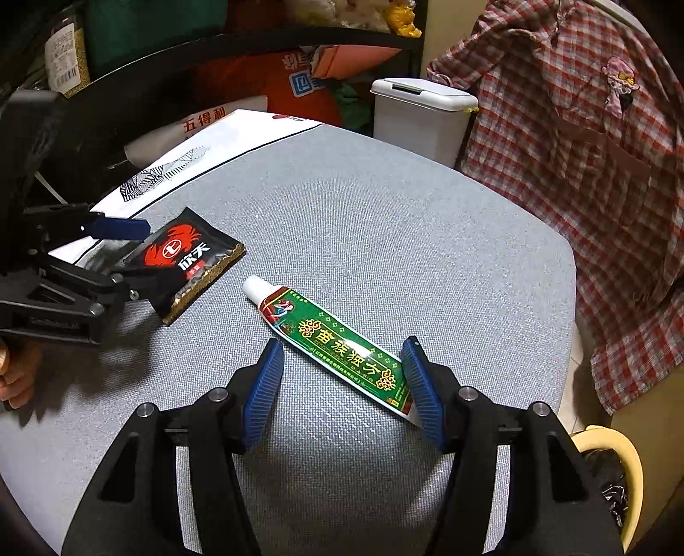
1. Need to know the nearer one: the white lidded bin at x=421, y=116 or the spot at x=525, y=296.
The spot at x=525, y=296 is the nearer one.
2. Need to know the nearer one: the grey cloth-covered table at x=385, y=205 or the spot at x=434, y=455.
The spot at x=434, y=455 is the nearer one.
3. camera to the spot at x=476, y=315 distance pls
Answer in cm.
About 14.2 cm from the camera.
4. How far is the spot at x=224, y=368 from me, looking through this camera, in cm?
Depth: 11.9 cm.
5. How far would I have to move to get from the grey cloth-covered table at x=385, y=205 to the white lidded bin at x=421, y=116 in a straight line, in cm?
Around 37.3 cm.
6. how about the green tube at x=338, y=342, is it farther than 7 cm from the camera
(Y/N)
Y
